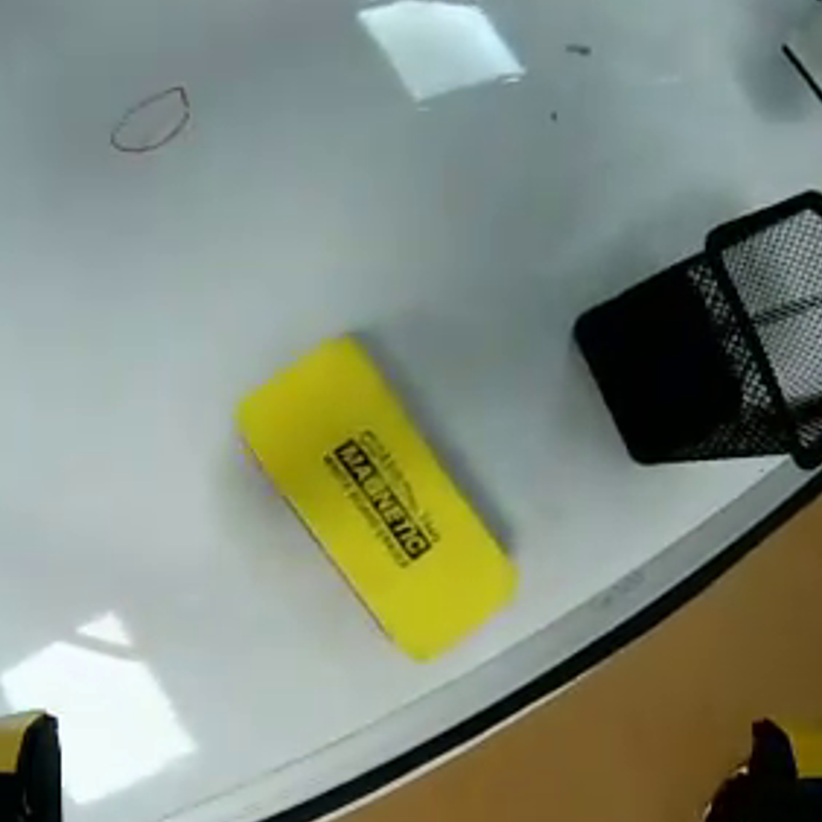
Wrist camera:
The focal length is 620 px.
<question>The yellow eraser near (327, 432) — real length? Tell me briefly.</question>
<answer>0.109 metres, roughly.</answer>
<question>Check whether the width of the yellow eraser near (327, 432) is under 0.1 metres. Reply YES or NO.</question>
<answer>YES</answer>
